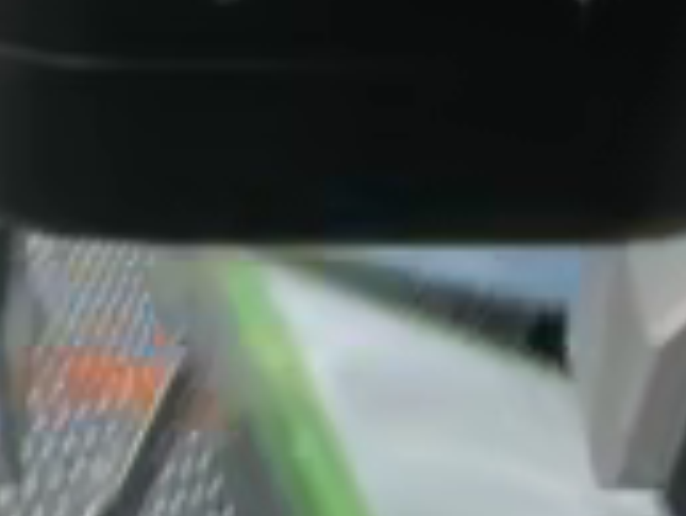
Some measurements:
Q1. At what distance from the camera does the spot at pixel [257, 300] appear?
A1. approximately 82.9 centimetres

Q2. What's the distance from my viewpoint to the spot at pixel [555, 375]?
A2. approximately 99.0 centimetres

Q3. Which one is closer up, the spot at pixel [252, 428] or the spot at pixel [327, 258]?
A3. the spot at pixel [252, 428]

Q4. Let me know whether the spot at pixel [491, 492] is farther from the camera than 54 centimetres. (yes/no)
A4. yes

